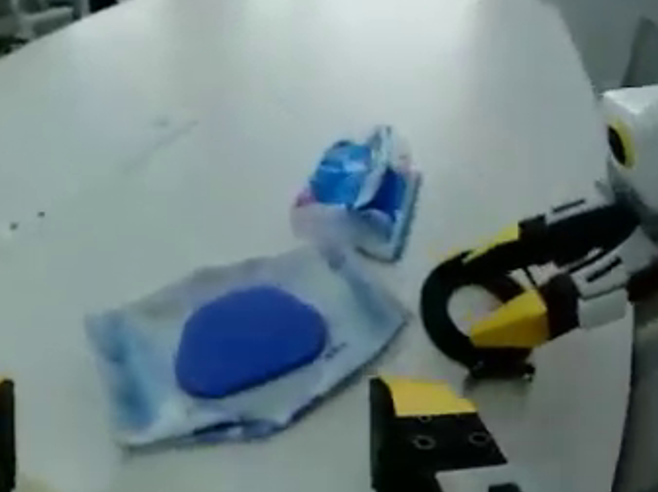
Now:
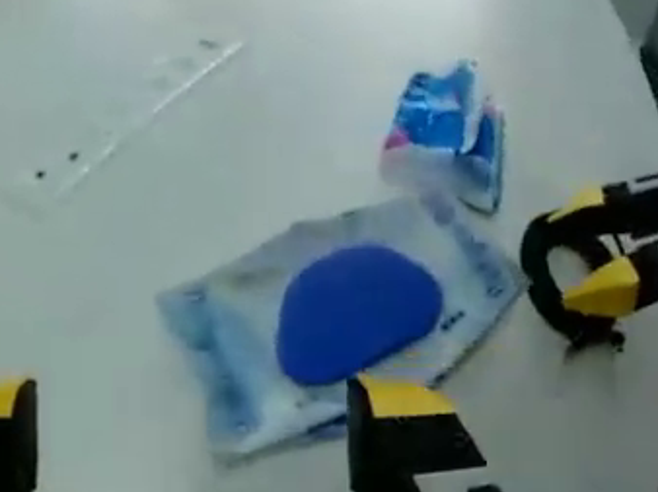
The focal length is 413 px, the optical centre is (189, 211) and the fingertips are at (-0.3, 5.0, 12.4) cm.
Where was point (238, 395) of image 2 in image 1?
[139, 400]
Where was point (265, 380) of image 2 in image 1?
[163, 389]
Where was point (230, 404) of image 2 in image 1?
[132, 406]
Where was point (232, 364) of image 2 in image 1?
[137, 376]
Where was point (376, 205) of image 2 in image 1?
[278, 254]
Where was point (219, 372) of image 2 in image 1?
[125, 381]
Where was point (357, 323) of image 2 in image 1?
[245, 349]
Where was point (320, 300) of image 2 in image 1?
[214, 330]
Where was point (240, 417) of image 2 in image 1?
[139, 417]
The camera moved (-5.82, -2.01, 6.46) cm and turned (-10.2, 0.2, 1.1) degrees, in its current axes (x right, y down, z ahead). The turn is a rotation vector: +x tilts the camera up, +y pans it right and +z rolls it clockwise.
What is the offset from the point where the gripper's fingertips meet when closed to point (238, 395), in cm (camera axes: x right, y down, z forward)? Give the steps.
Match in image 1: (139, 400)
Lens distortion: too large to triangulate
Estimated depth ≈ 20.1 cm
Right of the camera ≈ 2.6 cm
Down from the camera ≈ 9.7 cm
Offset = (right, down, depth) - fingertips = (2.6, 9.7, 20.1) - (-0.3, 5.0, 12.4) = (2.9, 4.7, 7.7) cm
Between the fingers? no
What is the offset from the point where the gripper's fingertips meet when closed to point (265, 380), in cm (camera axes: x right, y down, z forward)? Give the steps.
Match in image 1: (163, 389)
Lens distortion: too large to triangulate
Estimated depth ≈ 20.5 cm
Right of the camera ≈ 4.1 cm
Down from the camera ≈ 9.0 cm
Offset = (right, down, depth) - fingertips = (4.1, 9.0, 20.5) - (-0.3, 5.0, 12.4) = (4.4, 4.0, 8.1) cm
Between the fingers? no
